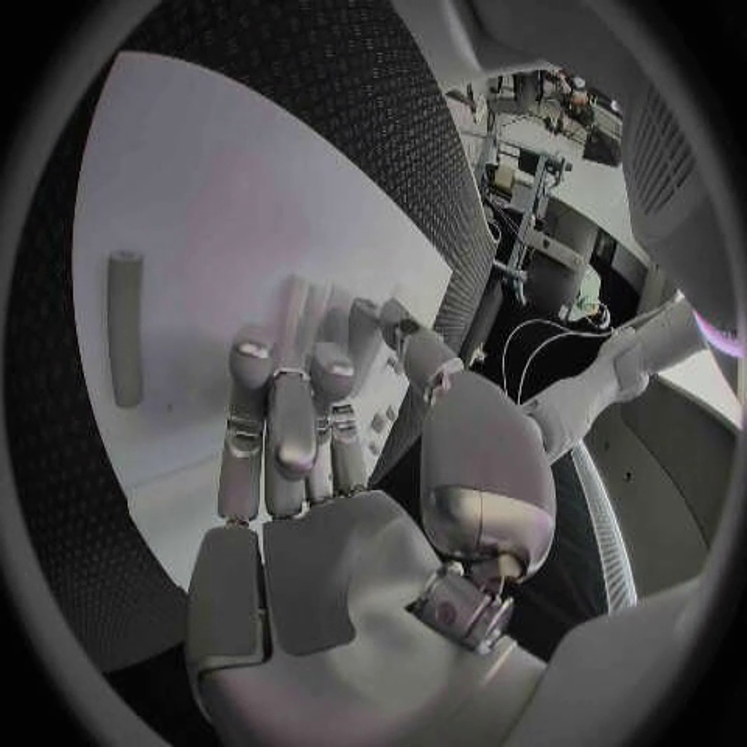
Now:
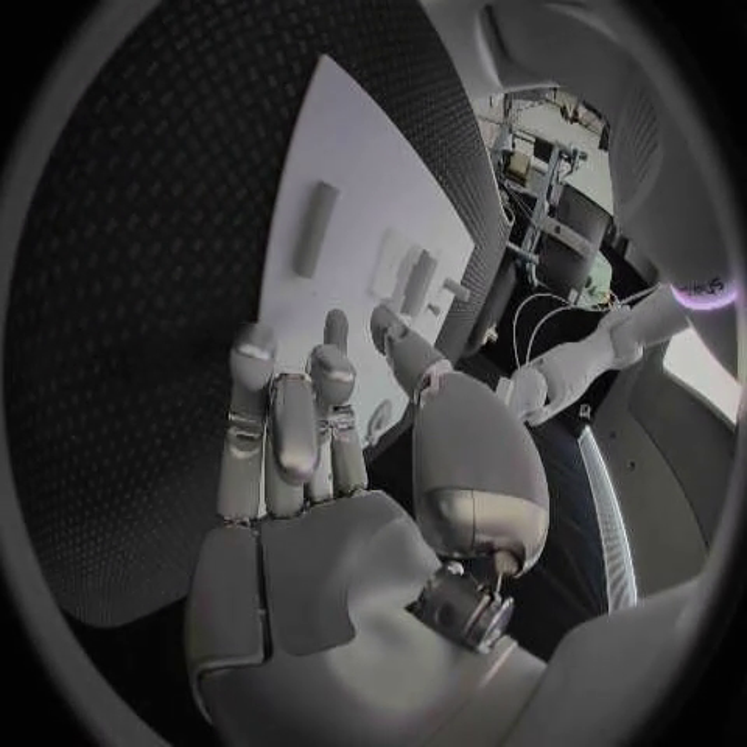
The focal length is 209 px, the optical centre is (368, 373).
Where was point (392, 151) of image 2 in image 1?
[287, 151]
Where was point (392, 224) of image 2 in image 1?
[305, 271]
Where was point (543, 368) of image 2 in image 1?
[539, 411]
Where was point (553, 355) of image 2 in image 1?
[549, 395]
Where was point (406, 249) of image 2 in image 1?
[340, 302]
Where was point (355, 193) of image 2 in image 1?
[213, 241]
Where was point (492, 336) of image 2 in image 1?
[479, 357]
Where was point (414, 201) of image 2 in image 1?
[345, 227]
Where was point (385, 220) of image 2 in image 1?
[287, 268]
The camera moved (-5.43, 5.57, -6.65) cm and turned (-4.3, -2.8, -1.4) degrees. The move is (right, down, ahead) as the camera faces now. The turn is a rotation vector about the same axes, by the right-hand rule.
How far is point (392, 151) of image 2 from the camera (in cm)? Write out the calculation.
Same point in image 1: (287, 151)
Lens distortion: too large to triangulate
Estimated depth ≈ 13.7 cm
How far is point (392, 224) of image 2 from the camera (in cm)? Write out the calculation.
Same point in image 1: (305, 271)
Lens distortion: too large to triangulate
Estimated depth ≈ 18.0 cm
